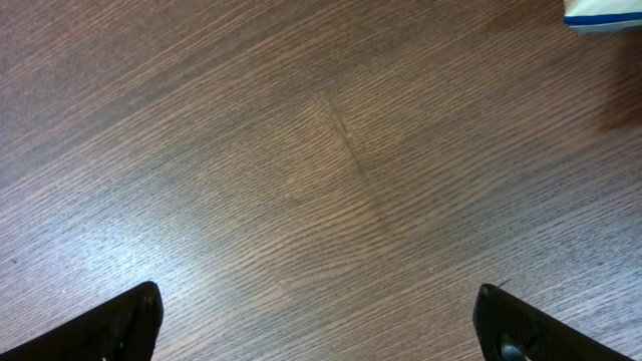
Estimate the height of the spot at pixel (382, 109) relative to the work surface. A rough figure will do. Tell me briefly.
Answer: Relative to the work surface, the height of the spot at pixel (382, 109) is 0 cm.
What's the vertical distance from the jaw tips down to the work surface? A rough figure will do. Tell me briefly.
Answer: To bring its tips level with the work surface, the hand must descend 10 cm.
